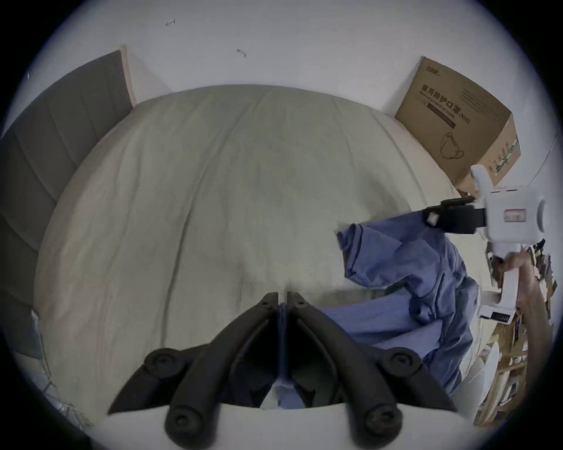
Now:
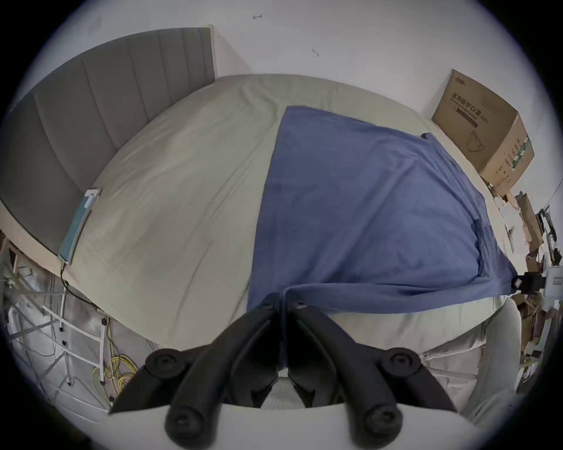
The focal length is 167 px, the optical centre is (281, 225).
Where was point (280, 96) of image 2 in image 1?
[161, 148]
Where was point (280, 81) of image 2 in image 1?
[187, 105]
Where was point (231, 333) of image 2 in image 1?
on the gripper
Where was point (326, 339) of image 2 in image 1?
on the gripper
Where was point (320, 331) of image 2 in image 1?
on the gripper
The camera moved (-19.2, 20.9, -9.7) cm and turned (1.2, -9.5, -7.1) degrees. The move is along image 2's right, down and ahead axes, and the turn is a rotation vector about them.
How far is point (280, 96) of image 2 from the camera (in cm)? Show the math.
Match in image 1: (161, 148)
Lens distortion: too large to triangulate
Depth ≈ 42.2 cm
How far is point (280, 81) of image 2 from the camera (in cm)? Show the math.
Match in image 1: (187, 105)
Lens distortion: too large to triangulate
Depth ≈ 56.3 cm
